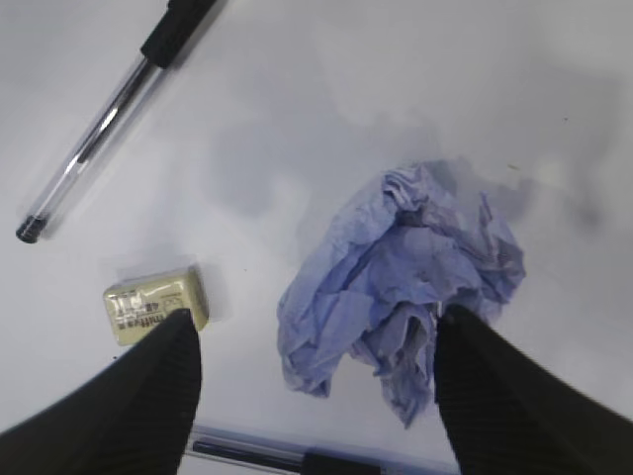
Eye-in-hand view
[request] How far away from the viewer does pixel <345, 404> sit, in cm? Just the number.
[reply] 18.7
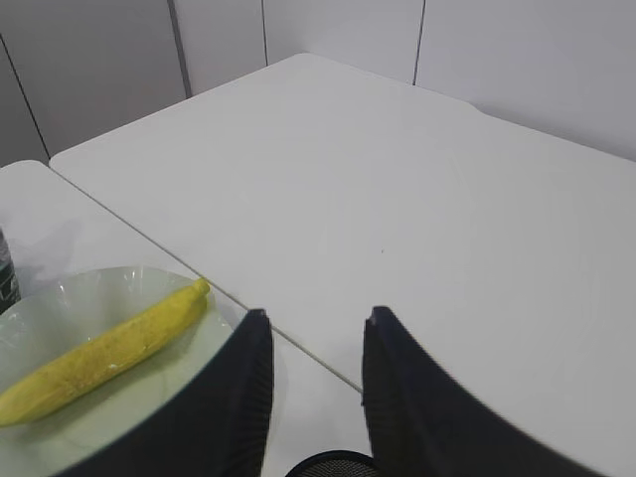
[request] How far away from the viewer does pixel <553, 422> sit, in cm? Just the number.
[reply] 41.2
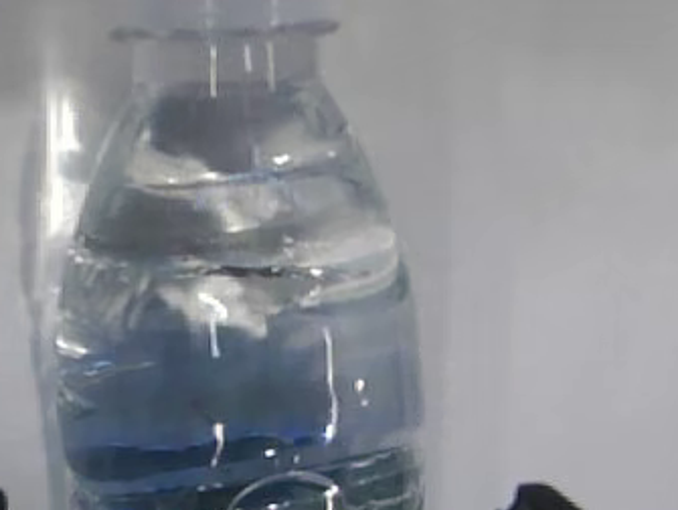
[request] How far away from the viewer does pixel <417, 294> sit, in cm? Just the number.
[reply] 20.3
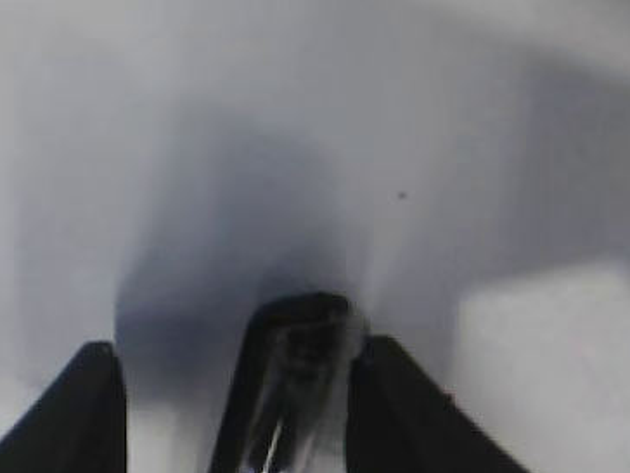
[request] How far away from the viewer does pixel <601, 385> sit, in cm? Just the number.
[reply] 12.5
